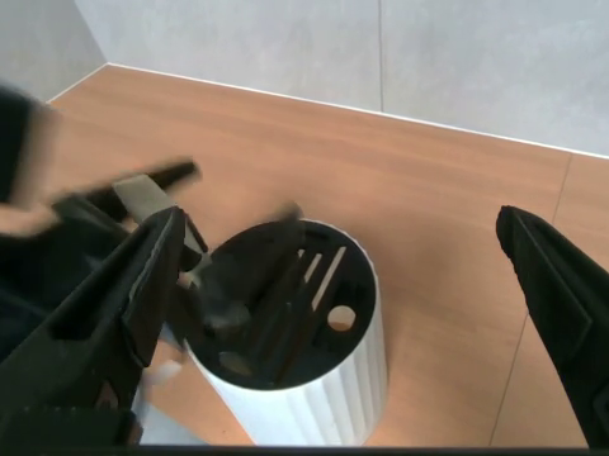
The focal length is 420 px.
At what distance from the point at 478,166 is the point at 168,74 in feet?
2.55

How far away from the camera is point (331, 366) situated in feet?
0.89

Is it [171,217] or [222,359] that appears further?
[222,359]

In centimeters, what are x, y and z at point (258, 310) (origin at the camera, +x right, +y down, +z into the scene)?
(-3.4, 6.1, 30.2)

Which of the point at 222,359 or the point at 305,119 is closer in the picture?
the point at 222,359

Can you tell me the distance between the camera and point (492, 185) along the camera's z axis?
1.950 feet

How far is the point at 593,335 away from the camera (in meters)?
0.08

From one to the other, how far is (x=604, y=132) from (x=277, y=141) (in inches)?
20.37

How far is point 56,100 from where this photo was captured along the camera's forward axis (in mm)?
1016

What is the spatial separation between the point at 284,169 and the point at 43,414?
660 mm

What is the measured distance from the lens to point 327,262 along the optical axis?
0.33 m

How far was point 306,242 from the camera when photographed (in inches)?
13.39

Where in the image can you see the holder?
(289,342)

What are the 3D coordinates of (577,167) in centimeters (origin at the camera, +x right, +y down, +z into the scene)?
(39.5, -8.7, 58.6)

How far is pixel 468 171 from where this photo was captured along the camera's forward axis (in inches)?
24.45

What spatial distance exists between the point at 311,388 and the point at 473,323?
269 millimetres

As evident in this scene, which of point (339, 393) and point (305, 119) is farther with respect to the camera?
point (305, 119)

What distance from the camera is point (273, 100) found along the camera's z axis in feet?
2.85
